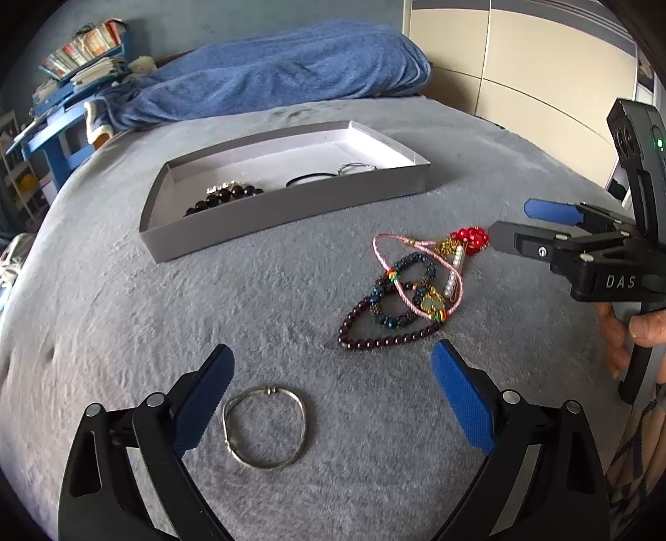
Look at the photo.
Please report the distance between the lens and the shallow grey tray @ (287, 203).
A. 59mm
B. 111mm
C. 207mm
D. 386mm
C. 207mm
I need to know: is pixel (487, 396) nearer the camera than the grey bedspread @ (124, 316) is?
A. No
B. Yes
B. Yes
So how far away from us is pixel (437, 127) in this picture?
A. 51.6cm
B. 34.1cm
A. 51.6cm
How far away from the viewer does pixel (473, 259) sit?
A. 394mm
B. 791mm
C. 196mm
C. 196mm
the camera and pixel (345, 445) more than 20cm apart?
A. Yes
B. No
B. No
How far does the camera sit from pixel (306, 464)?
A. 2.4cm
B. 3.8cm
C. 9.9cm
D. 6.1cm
C. 9.9cm
